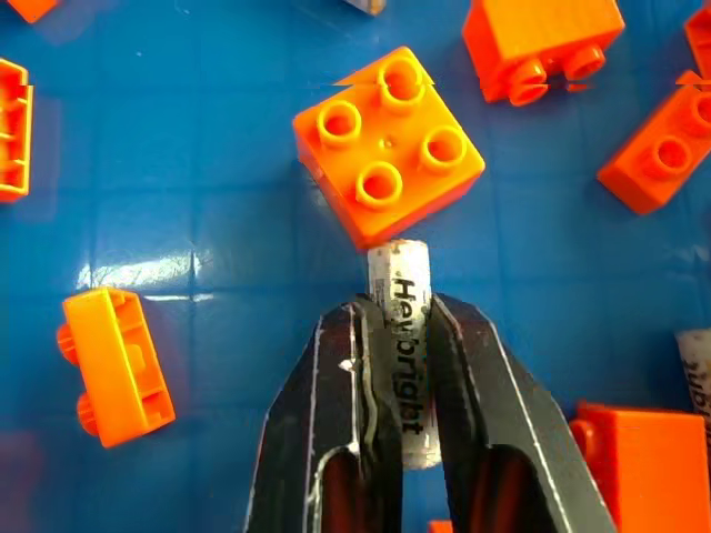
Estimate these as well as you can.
how far away is pixel [668, 508] from the camera in this shot
Options: 4.9 centimeters | 8.7 centimeters
8.7 centimeters

Tell me the distance between the camera and the orange brick at [389, 146].
Options: 17.6 centimeters | 9.4 centimeters
9.4 centimeters

Is the battery at [400, 334] less than 4.1 centimeters out from the lens?
Options: Yes | No
No

Is pixel [188, 185] less than 7 centimeters out from the lens?
Options: Yes | No
No

How far is the orange brick at [389, 146] from pixel [188, 185]?
Options: 7.9 centimeters | 2.3 centimeters | 3.5 centimeters | 5.3 centimeters
5.3 centimeters

what is distance of pixel [626, 127] to the camera
Options: 6.1 centimeters | 40.9 centimeters | 11.5 centimeters | 21.7 centimeters
11.5 centimeters

What's the range from the camera to pixel [706, 114]?
Options: 10.7 centimeters | 15.4 centimeters
10.7 centimeters

Work out how far pixel [141, 400] is from the camera's viewpoint.
Options: 43.4 centimeters | 19.8 centimeters | 9.1 centimeters | 4.1 centimeters
9.1 centimeters

